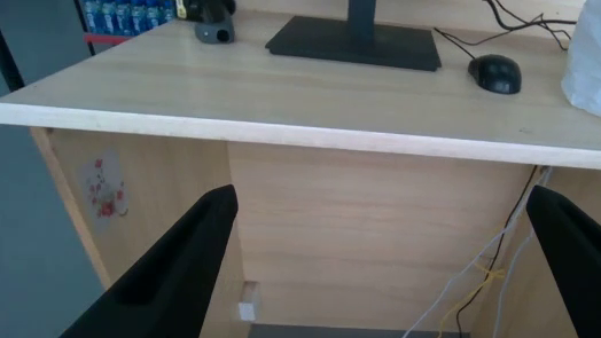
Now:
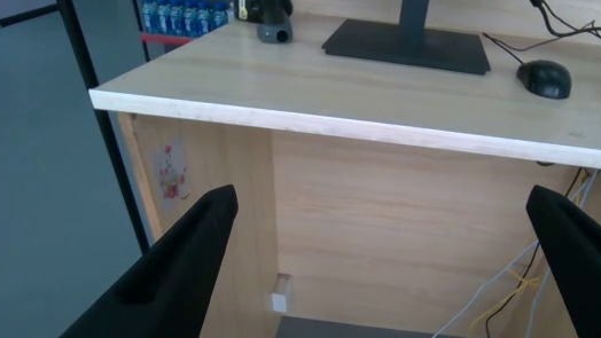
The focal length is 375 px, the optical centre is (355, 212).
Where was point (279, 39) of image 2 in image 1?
[220, 39]
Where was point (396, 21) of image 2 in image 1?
[344, 17]
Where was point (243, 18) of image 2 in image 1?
[182, 17]
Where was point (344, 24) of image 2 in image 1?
[291, 22]
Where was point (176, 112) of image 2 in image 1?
[96, 125]
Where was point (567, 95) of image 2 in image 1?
[517, 90]
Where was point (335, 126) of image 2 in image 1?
[276, 133]
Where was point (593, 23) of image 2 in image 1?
[542, 16]
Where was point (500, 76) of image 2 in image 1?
[452, 72]
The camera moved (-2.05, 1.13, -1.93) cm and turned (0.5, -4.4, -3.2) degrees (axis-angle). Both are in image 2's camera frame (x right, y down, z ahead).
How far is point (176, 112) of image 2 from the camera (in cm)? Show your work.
In image 1: (96, 125)
Lens distortion: small
With the camera's turn undone = (96, 125) rotated by (-0.5, 4.4, 3.2) degrees = (142, 120)
Shift in x = 142 − 176 = -34 px
Pixels from centre = 142 − 355 = -213 px
Depth = (focal length × move right − pixels from centre × move ahead) / shift = (375 × (-2.05) − (-213) × (-1.93)) / (-34) = (-768.75 − 411.09) / (-34) = -1179.84 / (-34) = 34.7 cm
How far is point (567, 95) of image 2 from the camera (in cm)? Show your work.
In image 1: (517, 90)
Lens distortion: small
With the camera's turn undone = (517, 90) rotated by (-0.5, 4.4, 3.2) degrees = (559, 99)
Shift in x = 559 − 567 = -8 px, too small to triangulate
Depth ≈ 45.1 cm
